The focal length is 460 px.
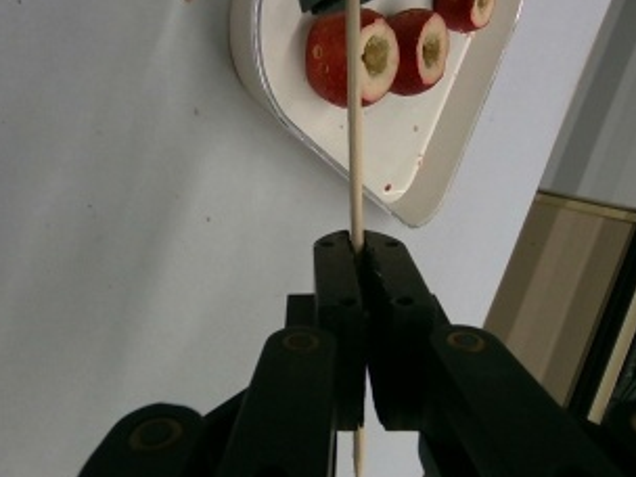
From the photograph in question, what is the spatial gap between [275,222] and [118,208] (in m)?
0.06

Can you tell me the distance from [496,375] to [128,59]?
10.3cm

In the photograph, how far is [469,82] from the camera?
232 mm

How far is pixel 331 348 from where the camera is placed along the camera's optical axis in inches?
2.71

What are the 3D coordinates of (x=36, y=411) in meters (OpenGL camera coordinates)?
(-0.071, -0.044, -0.113)

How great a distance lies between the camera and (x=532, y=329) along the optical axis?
1.30 meters

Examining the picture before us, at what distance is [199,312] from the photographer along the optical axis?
14.8 cm

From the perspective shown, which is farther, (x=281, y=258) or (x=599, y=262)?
(x=599, y=262)

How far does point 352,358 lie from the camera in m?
0.08

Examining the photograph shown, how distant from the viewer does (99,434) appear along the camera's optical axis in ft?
0.43

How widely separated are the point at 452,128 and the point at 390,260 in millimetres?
158

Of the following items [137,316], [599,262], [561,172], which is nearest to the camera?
[137,316]

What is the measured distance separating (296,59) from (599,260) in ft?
4.56

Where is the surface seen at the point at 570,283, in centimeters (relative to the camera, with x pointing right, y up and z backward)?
(71.8, -12.9, -129.0)

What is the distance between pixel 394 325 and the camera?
77 mm

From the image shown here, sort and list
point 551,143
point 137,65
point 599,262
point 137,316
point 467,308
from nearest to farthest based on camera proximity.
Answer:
point 137,65 < point 137,316 < point 467,308 < point 551,143 < point 599,262

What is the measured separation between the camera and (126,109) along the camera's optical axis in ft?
0.36

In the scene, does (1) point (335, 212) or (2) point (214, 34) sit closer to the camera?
(2) point (214, 34)

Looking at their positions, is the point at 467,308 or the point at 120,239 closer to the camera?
the point at 120,239

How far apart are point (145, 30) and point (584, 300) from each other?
4.646 feet

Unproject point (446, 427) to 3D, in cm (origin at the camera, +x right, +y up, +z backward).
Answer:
(1.9, -2.8, -6.7)

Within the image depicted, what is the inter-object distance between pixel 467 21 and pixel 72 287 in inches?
7.09

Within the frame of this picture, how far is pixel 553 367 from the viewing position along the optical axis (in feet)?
4.13
